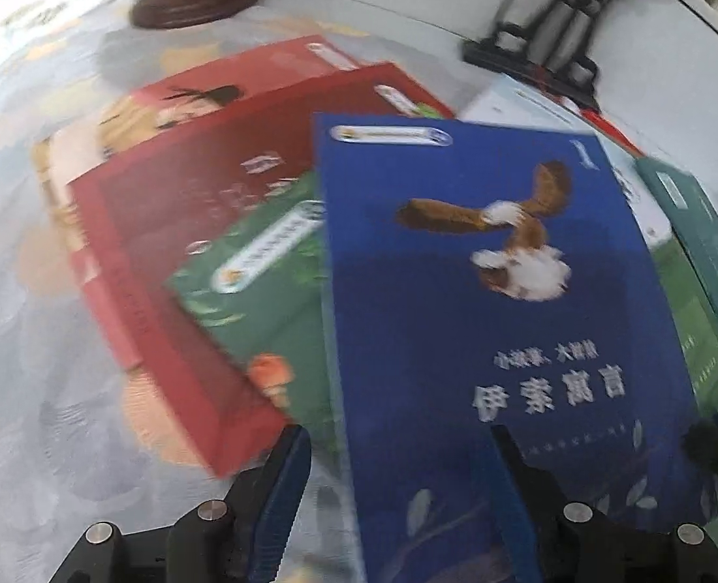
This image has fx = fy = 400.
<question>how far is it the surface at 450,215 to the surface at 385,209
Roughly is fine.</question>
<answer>3 centimeters</answer>
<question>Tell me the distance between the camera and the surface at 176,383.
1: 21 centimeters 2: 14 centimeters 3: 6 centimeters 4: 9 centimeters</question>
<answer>2</answer>
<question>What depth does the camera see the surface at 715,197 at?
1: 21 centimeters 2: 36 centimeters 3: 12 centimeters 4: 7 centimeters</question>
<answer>2</answer>
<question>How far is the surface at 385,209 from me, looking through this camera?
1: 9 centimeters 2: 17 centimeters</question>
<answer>2</answer>
